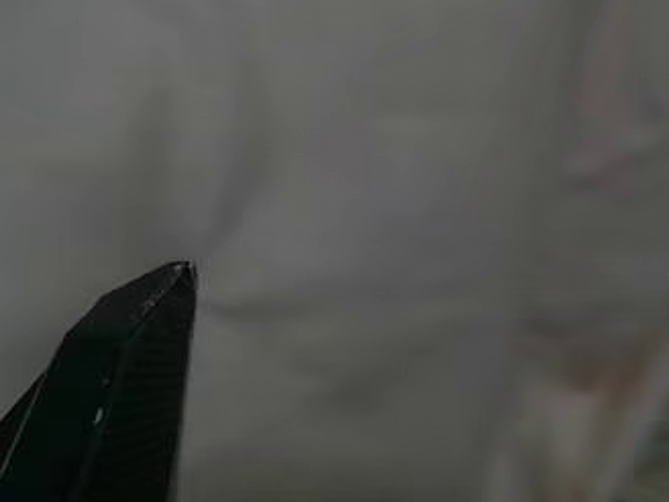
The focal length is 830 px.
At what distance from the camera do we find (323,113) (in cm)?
13.1

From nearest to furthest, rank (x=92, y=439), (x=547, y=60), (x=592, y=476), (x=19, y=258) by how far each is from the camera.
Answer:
(x=92, y=439)
(x=19, y=258)
(x=547, y=60)
(x=592, y=476)

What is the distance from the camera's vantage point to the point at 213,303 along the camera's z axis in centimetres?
12.1

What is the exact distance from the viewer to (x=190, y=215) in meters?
0.121

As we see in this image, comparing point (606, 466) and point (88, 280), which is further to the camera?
point (606, 466)

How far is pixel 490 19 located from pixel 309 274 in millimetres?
58

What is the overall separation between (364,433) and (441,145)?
49 mm

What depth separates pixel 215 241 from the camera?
0.122 metres

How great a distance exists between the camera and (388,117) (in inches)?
5.35

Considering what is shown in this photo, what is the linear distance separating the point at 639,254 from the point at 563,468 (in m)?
0.060

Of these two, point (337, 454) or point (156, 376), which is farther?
point (337, 454)

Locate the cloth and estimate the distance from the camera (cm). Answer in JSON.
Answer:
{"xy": [333, 111], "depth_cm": 13.2}

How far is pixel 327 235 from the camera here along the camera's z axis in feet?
0.426

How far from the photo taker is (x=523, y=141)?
15.7 cm

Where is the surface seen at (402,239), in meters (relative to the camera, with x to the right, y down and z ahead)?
(0.011, -0.002, 0.137)

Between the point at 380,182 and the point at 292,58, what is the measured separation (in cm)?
2.4

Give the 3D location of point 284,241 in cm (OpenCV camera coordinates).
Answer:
(-0.8, -0.2, 12.7)

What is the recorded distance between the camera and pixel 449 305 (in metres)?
0.145
